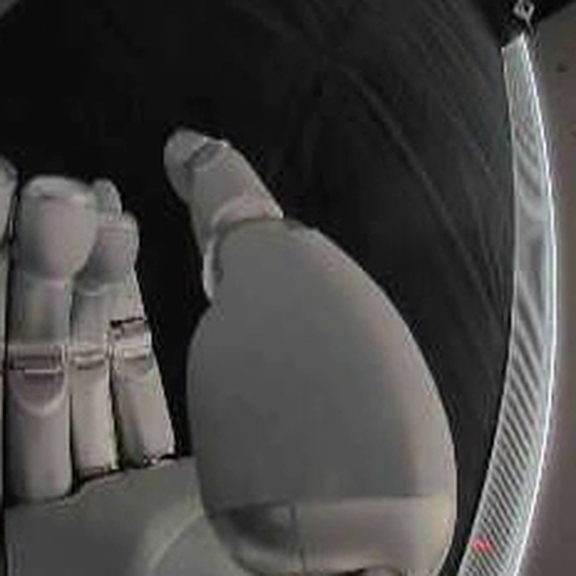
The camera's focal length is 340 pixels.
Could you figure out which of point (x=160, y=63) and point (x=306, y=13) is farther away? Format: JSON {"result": "point (x=306, y=13)"}
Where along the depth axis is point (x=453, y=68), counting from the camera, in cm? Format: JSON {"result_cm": 167.6}
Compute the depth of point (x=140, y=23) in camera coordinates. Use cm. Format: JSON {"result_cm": 58.3}
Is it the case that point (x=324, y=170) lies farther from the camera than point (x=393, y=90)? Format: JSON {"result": false}
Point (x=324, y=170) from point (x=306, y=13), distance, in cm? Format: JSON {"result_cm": 44.5}
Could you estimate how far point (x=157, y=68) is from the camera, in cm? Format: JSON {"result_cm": 60.2}
